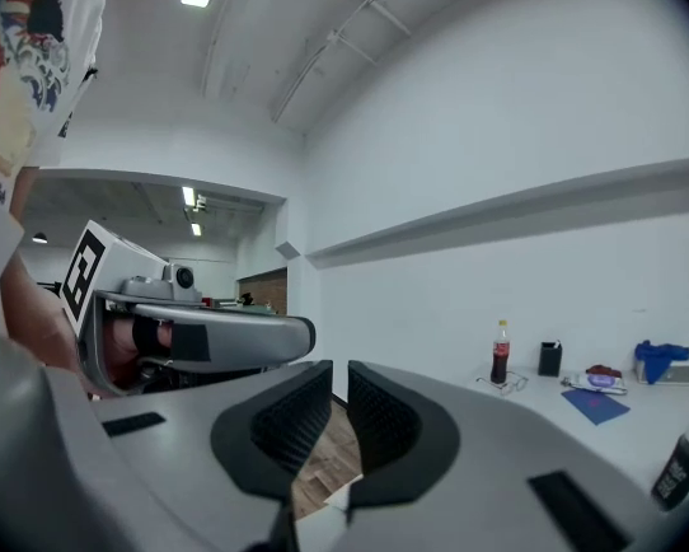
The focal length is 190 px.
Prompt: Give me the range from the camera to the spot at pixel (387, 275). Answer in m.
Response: Estimated at 1.363 m.

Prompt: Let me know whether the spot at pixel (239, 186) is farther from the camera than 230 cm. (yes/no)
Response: no

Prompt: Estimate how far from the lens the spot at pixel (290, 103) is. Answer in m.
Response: 1.698 m, roughly.

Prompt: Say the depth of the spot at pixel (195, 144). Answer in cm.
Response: Maybe 142.3 cm.

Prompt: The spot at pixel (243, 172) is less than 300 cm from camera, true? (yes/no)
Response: yes

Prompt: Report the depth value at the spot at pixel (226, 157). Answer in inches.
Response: 64.8 in.

